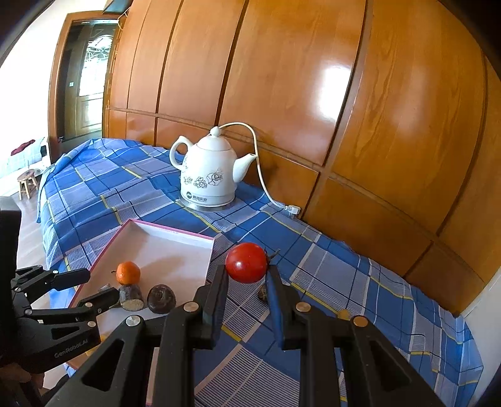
Let me check the distance from the red tomato at (245,262) to the tray at (176,232). I need it in cm. Just the number.
27.7
Confirm or deny: the red tomato is wider than 1 cm.
yes
From where this photo was taken, how far away is the tray? I need it in cm. Just the number.
35.2
